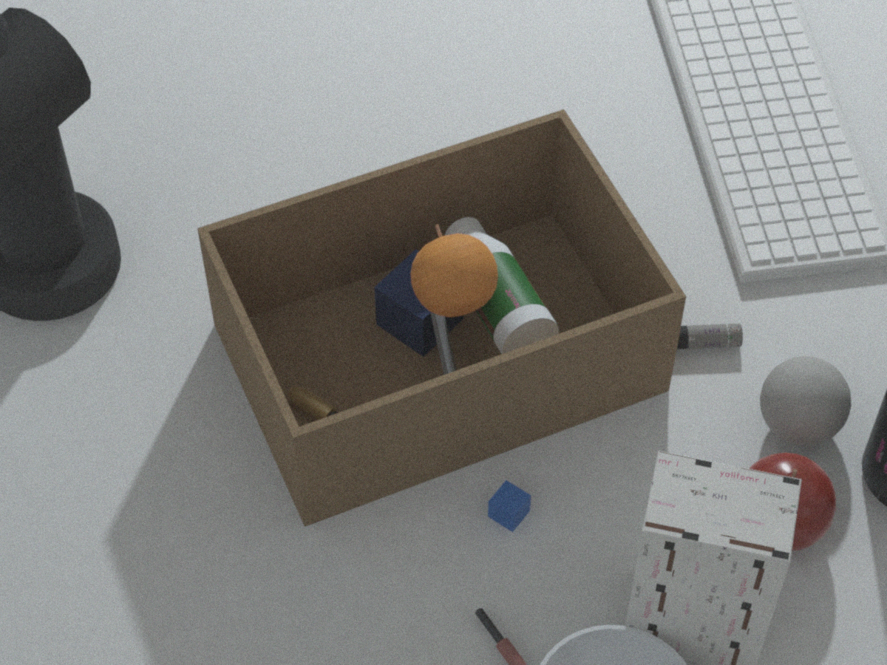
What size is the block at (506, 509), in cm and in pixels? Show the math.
Real span ~ 3.0 cm
Endpoints: (498, 523), (519, 488)
Apparent span = sqrt((519 - 498)**2 + (523 - 488)**2) = 41 px
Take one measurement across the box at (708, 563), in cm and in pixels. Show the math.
Real span ~ 9.1 cm
Endpoints: (639, 549), (783, 578)
Apparent span = sqrt((783 - 639)**2 + (578 - 549)**2) = 147 px
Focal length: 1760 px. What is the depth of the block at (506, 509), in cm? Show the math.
Depth = focal length * real span / apparent span = 1760 * 3.0 / 41 = 128.8 cm
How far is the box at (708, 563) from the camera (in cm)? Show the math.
Depth = focal length * real span / apparent span = 1760 * 9.1 / 147 = 109.0 cm
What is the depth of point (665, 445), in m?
1.328
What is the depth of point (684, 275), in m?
1.424
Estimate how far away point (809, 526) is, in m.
1.231
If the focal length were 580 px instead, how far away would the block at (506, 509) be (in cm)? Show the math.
Depth = focal length * real span / apparent span = 580 * 3.0 / 41 = 42.4 cm
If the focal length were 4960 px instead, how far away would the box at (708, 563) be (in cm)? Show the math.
Depth = focal length * real span / apparent span = 4960 * 9.1 / 147 = 307.0 cm
